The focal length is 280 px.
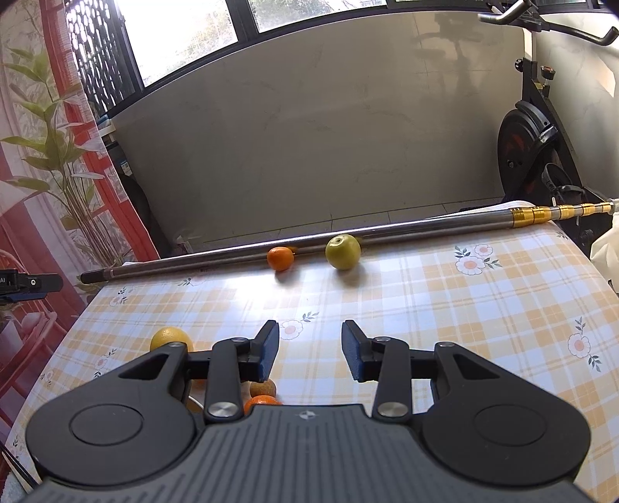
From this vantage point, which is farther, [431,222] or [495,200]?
[495,200]

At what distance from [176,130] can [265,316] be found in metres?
1.388

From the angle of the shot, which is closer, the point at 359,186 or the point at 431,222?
the point at 431,222

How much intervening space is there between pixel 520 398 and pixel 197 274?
50.5 centimetres

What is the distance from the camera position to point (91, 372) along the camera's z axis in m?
0.337

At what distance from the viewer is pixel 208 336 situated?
1.161 ft

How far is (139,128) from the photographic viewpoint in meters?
1.338

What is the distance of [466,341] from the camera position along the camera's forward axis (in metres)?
0.245

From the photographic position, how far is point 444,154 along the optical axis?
121.8cm

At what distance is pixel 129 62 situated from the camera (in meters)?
1.206

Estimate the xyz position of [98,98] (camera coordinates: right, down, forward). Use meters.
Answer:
(-1.479, -1.115, 1.420)

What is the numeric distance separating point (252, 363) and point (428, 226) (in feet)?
1.193

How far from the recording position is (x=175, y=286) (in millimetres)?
480

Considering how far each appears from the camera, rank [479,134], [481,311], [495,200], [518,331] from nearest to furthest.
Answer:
[518,331] < [481,311] < [479,134] < [495,200]

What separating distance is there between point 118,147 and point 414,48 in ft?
5.496

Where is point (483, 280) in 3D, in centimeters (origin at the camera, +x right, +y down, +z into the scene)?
(21.1, 3.0, 29.9)

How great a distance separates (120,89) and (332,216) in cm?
160.3

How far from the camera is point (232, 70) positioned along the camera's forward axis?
3.695 feet

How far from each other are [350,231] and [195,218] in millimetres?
1431

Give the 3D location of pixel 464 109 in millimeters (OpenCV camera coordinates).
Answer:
(727, -675, 1069)

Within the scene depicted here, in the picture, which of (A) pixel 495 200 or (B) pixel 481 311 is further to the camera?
(A) pixel 495 200

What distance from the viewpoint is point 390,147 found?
1251 mm

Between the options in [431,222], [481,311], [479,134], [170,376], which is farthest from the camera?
[479,134]
